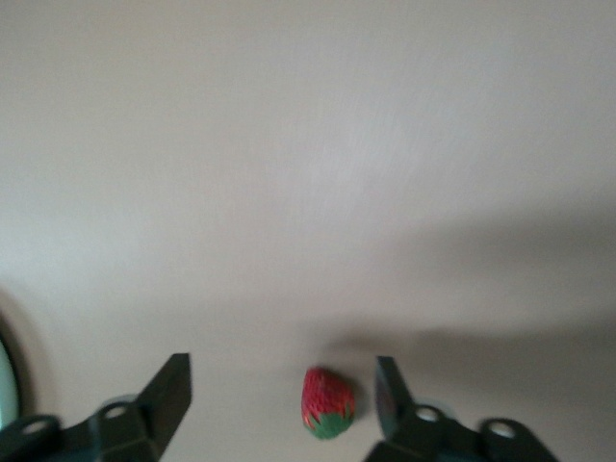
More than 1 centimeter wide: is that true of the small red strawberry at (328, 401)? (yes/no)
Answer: Yes.
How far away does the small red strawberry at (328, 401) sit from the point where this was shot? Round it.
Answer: 0.21 meters.
